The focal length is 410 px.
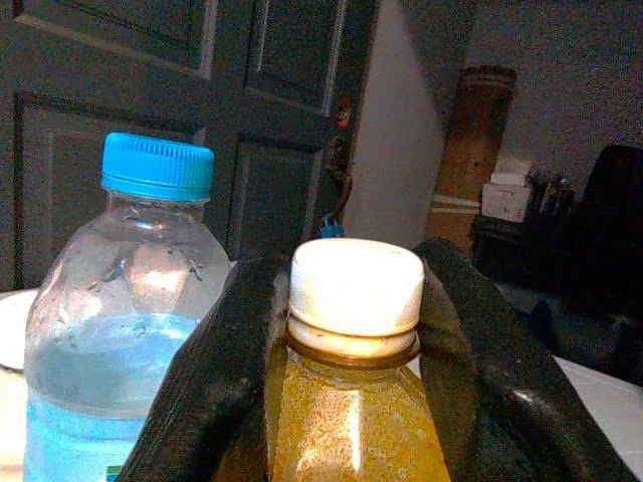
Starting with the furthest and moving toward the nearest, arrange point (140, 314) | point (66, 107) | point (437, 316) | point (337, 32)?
point (337, 32) > point (66, 107) > point (140, 314) > point (437, 316)

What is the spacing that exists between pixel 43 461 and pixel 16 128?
464 mm

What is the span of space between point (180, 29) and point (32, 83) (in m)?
0.220

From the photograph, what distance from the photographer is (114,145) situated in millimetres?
118

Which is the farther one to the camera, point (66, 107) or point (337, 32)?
point (337, 32)

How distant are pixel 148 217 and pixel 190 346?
71mm

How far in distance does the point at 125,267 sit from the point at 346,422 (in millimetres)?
76

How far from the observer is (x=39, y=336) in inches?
4.73

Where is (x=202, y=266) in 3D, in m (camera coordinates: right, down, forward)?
(-0.037, 0.010, 0.128)

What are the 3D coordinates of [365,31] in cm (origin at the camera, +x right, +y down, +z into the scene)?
(10.8, -48.3, 96.5)

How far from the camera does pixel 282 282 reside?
7.9 centimetres

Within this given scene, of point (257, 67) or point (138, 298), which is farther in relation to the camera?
point (257, 67)

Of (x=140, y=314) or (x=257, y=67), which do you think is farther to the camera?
(x=257, y=67)

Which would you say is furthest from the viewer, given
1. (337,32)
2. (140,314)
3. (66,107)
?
(337,32)

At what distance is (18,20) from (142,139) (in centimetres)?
46.4

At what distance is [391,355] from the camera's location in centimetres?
8.3

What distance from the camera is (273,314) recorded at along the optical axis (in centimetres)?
6.9

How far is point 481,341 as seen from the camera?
0.064m

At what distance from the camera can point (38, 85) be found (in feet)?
1.526

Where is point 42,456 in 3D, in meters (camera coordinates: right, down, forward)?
(-0.082, 0.066, 0.122)

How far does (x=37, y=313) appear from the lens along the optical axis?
0.124 m

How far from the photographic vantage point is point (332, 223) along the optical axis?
1.003 metres
